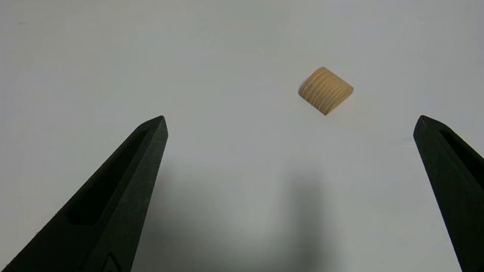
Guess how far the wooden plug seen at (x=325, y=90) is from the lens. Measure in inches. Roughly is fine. 10in.
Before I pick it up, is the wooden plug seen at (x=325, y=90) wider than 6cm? No.
